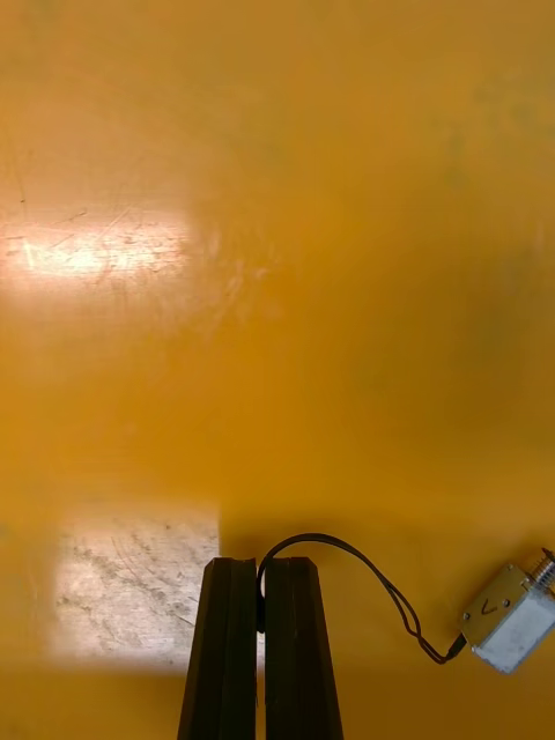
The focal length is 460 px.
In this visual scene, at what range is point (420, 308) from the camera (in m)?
0.097

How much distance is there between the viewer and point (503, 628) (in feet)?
0.331

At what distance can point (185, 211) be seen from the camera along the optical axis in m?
0.095

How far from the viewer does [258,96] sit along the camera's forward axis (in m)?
0.090

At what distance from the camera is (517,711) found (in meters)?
0.115

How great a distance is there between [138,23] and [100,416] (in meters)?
0.082

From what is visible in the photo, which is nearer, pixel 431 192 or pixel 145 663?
pixel 431 192

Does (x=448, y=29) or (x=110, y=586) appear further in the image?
(x=110, y=586)

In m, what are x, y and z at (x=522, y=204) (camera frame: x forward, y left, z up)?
(0.092, -0.052, 0.032)

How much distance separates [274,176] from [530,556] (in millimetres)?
105

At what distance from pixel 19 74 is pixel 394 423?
10.8 centimetres

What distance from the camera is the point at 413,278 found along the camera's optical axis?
96 millimetres

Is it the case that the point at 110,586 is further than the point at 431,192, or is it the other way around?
the point at 110,586

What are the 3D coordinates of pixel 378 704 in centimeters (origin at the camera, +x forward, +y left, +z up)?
(11.7, -2.9, -9.0)

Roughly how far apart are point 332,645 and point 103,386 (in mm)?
86

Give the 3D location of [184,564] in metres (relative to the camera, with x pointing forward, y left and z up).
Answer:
(0.111, 0.020, -0.051)

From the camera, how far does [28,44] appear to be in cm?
9.0

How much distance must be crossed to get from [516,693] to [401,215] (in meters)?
0.122

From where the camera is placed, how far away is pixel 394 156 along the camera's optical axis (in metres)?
0.091

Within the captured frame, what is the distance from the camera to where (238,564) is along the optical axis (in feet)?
0.317

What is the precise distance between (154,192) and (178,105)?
0.058 ft
